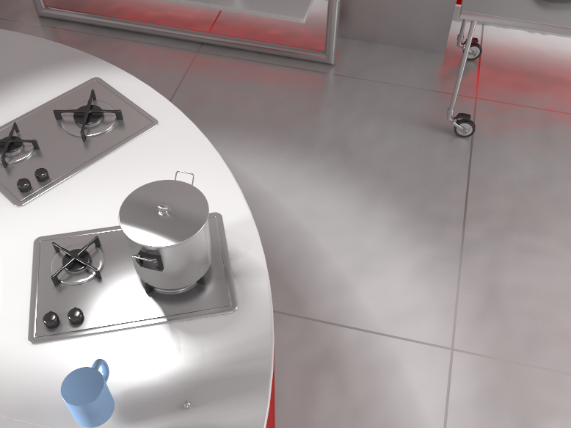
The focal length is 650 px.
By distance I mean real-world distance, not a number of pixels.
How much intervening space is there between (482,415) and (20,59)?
1.92 metres

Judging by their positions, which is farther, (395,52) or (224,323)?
(395,52)

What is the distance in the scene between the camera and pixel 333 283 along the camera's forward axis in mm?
2580

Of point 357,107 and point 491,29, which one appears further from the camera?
point 491,29

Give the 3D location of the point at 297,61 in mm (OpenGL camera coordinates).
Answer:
(66, 821, -3528)

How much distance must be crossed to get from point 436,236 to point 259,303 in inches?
57.0

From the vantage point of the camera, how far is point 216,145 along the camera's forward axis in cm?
309

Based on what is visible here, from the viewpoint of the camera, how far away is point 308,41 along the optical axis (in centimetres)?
365

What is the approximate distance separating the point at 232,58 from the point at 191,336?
2388mm

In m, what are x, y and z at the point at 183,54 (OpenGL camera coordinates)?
(-0.55, 0.86, -3.55)

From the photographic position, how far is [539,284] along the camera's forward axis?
102 inches

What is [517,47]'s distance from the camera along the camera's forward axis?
143 inches

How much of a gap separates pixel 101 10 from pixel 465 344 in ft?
9.13

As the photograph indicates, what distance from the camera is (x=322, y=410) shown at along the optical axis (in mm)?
2231

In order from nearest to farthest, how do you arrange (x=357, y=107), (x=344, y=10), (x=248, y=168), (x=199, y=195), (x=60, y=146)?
(x=199, y=195) → (x=60, y=146) → (x=248, y=168) → (x=357, y=107) → (x=344, y=10)

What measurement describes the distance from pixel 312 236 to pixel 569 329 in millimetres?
1074

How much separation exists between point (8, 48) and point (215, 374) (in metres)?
1.34

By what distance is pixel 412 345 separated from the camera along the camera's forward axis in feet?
7.87

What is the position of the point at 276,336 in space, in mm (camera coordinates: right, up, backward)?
(-34, -458, -2422)

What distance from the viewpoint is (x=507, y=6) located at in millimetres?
2655

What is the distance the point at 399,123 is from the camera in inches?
126

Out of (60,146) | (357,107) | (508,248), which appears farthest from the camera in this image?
(357,107)
